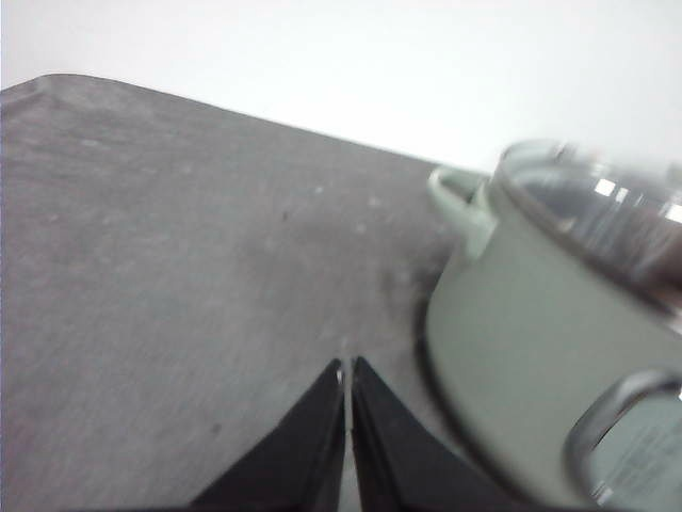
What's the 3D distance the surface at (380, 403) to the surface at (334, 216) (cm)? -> about 41.6 centimetres
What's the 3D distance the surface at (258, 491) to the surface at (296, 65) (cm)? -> about 68.3 centimetres
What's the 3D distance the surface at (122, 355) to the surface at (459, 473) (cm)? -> about 25.6 centimetres
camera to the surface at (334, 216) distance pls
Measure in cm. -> about 51.1 centimetres
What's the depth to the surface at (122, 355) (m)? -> about 0.283 metres
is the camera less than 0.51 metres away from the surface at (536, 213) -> yes
